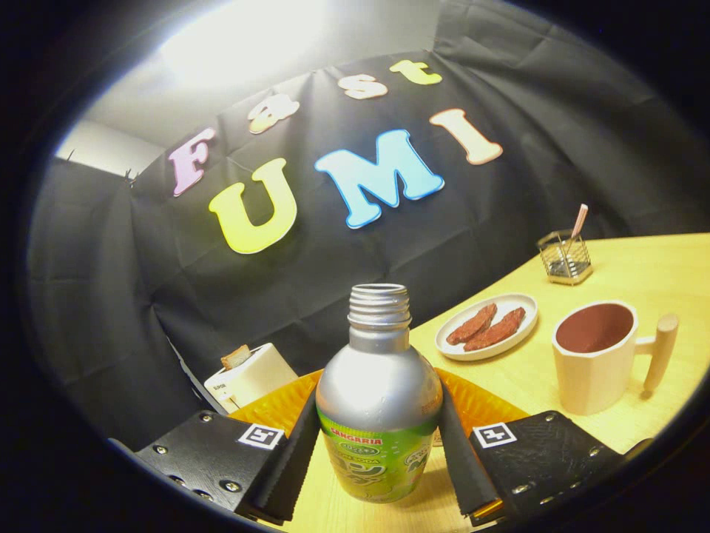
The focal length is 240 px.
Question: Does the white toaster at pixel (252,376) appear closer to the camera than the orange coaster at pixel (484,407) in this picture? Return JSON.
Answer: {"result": false}

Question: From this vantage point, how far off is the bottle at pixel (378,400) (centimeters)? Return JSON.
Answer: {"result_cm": 8.7}

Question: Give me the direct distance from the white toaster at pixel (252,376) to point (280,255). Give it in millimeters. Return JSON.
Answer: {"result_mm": 437}

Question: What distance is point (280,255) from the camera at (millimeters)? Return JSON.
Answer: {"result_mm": 713}

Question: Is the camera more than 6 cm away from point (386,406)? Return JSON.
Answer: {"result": true}

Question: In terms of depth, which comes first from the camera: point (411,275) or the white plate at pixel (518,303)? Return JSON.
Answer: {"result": "white plate at pixel (518,303)"}

